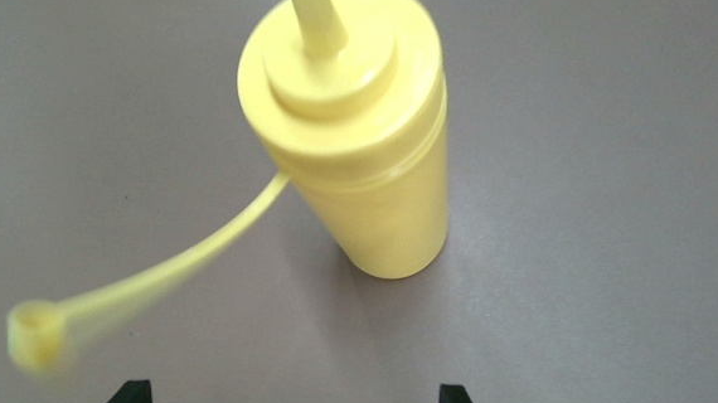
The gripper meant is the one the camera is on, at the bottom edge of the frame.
Compared with the jaws, is the mustard bottle on the left or the right?
A. right B. left
A
What vertical correction in the tool frame aligns the tool tip with the mustard bottle?
A. up 9.9 centimetres B. down 9.9 centimetres
A
